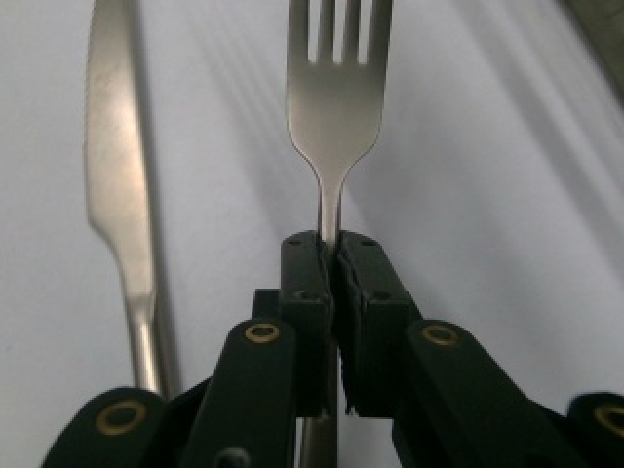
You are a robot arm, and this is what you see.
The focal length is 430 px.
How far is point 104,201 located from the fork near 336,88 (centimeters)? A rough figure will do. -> Around 9 centimeters.
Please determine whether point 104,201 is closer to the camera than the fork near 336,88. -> No.
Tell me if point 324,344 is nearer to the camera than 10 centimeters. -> Yes.
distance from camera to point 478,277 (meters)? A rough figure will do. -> Around 0.13 meters.
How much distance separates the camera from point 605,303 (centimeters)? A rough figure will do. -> Around 14 centimeters.
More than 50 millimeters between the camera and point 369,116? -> Yes.
